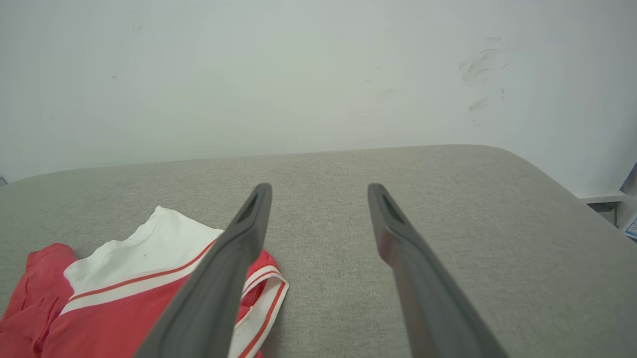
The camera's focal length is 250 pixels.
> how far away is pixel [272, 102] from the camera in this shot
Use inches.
23.0in
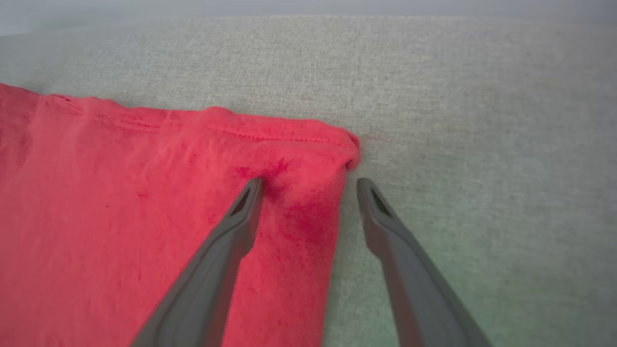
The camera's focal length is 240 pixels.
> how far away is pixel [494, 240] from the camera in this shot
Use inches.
4.3in
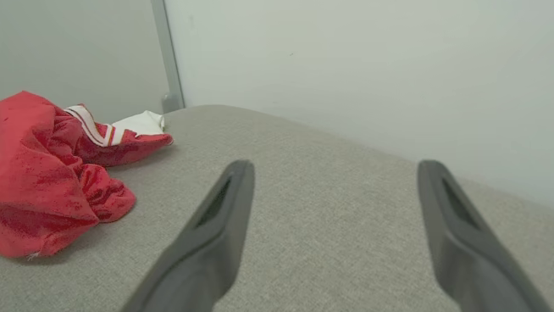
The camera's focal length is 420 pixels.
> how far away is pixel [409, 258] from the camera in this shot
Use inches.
12.6in
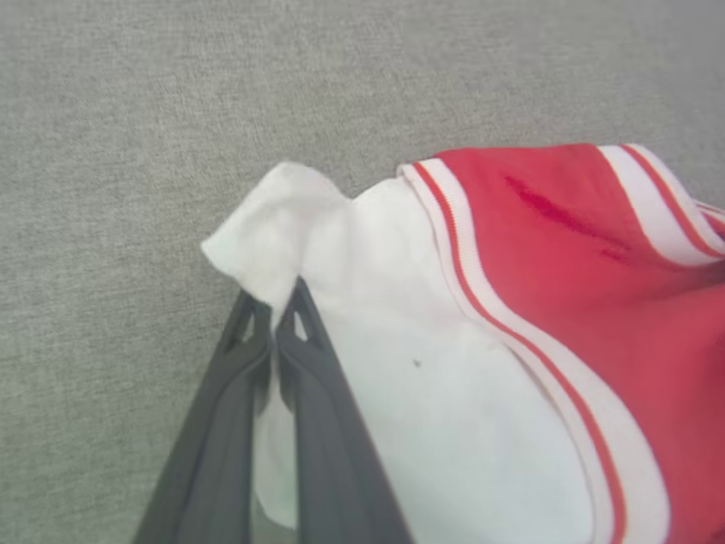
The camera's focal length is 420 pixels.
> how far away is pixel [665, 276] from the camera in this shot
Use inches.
7.3in
